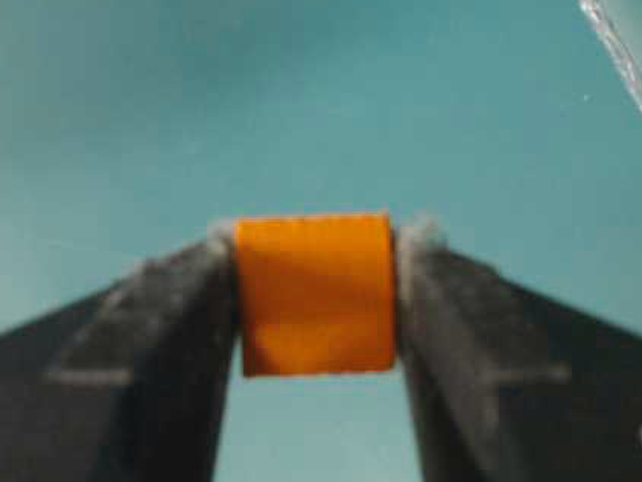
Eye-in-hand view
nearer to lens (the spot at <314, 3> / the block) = block
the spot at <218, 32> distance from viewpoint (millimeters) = 308
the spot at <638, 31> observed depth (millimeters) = 313
